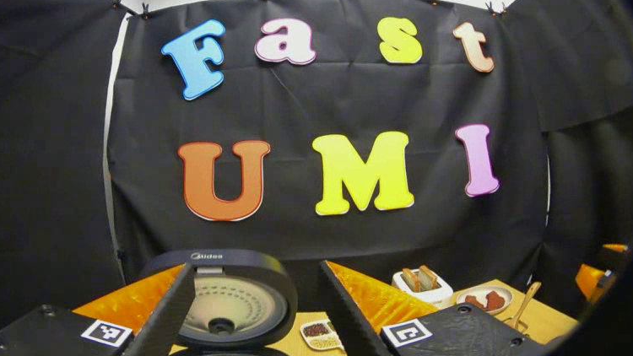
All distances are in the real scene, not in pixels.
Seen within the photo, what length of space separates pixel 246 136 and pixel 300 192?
0.272 meters

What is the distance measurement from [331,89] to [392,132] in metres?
0.254

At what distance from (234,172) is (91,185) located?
1.772 ft

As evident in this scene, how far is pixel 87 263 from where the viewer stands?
656 mm

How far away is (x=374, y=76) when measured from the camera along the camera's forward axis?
2.772 ft

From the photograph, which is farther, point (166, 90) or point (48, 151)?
point (166, 90)

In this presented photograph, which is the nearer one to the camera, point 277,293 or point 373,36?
point 277,293

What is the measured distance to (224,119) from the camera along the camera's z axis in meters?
0.838

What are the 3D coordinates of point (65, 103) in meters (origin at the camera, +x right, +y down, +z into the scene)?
(-0.847, -0.269, 0.587)

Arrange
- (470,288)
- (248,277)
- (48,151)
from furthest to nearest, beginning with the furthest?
1. (470,288)
2. (48,151)
3. (248,277)

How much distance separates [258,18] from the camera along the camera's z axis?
85.4 centimetres

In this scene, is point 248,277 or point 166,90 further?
point 166,90

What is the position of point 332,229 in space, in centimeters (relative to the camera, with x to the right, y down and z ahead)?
(5.5, 18.5, 83.2)

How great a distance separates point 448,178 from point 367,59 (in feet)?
1.750

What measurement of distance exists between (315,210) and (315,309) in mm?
391

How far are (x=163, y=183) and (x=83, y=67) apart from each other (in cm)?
60.9

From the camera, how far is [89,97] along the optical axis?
0.683m

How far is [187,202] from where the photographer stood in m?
0.826

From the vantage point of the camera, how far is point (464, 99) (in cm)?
83.3

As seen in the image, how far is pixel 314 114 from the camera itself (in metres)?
0.848

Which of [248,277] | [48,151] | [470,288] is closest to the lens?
[248,277]

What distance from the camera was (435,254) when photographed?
2.680ft

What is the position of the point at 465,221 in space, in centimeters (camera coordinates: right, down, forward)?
(51.8, 18.0, 81.9)
